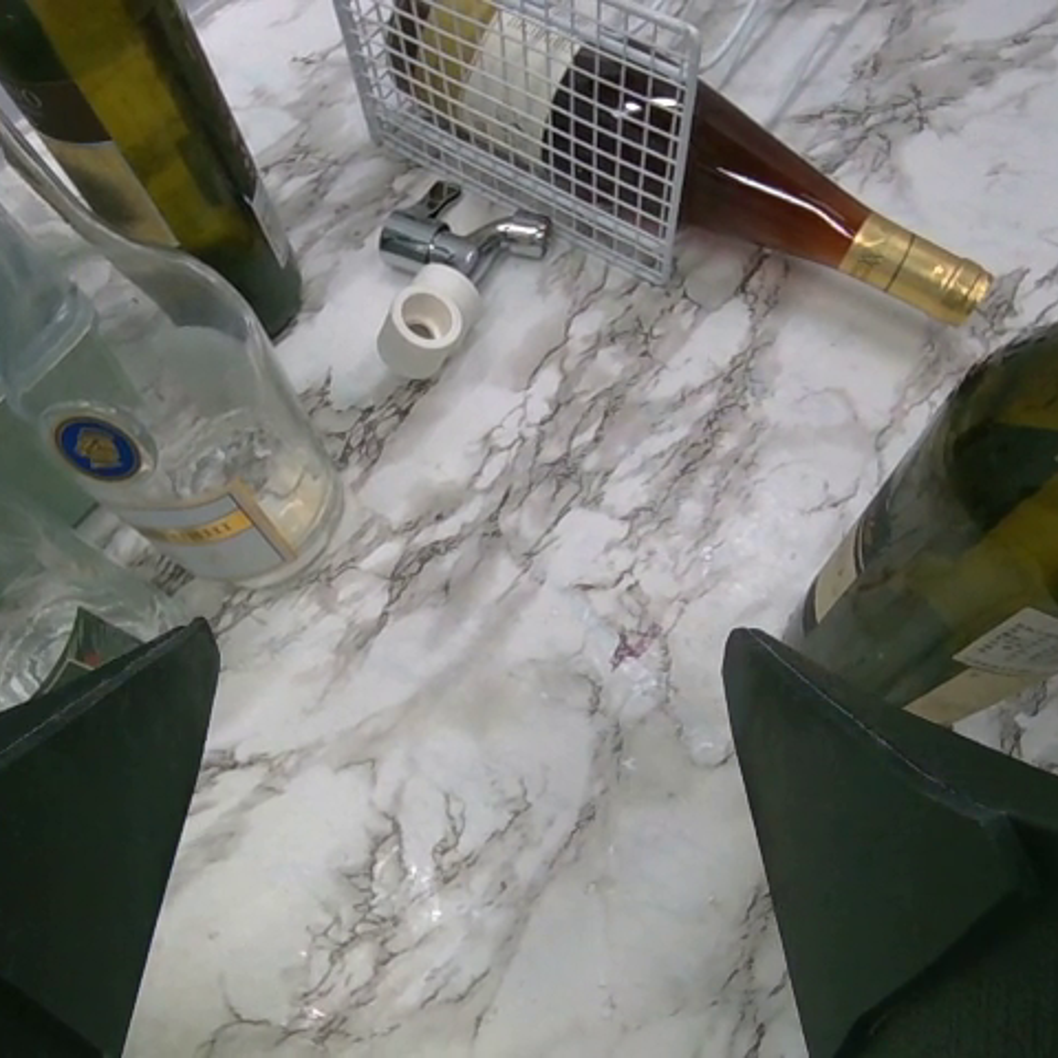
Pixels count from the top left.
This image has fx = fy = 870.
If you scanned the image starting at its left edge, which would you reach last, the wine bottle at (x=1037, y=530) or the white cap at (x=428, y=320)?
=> the wine bottle
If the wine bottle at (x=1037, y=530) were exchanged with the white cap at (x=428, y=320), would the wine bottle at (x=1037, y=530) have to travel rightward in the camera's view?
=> no
